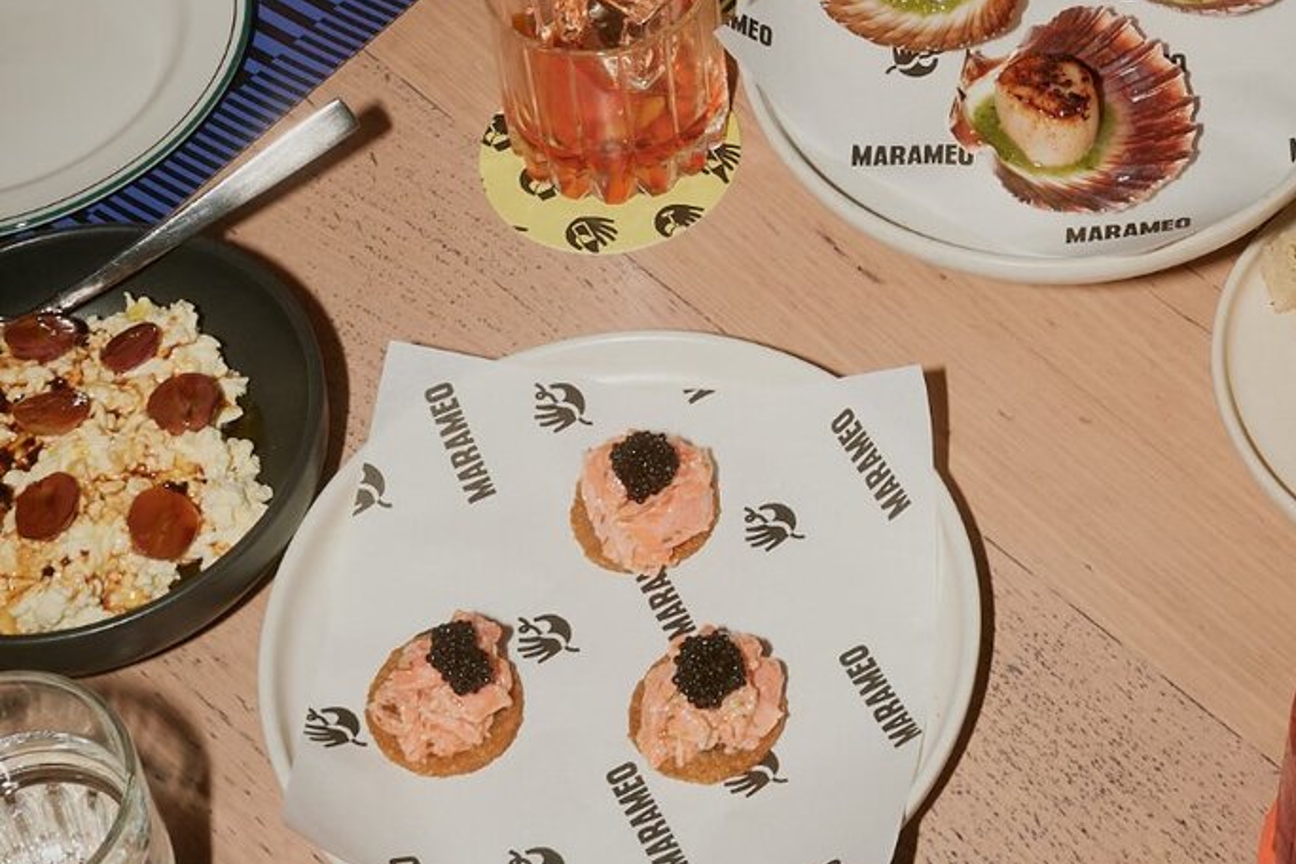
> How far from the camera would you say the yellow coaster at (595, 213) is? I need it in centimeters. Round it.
About 92 centimeters from the camera.
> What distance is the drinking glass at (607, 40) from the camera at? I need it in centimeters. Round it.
I'd estimate 90 centimeters.
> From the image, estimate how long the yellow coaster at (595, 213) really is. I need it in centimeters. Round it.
My estimate is 8 centimeters.
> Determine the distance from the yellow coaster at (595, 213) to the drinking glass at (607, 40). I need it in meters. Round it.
Somewhere around 0.06 meters.
